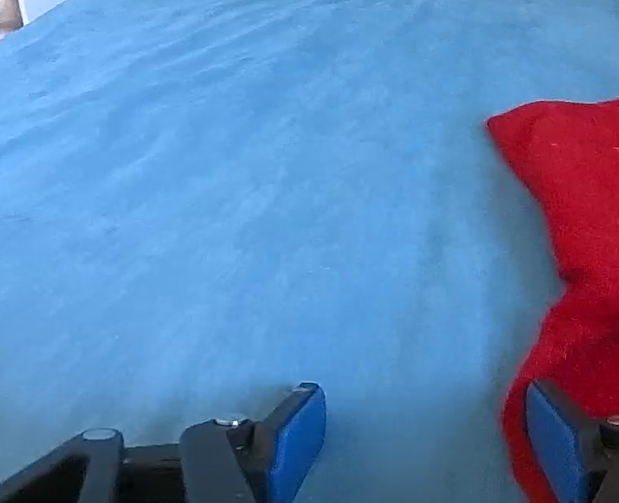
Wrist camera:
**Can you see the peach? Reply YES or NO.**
NO.

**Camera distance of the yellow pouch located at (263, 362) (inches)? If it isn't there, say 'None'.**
None

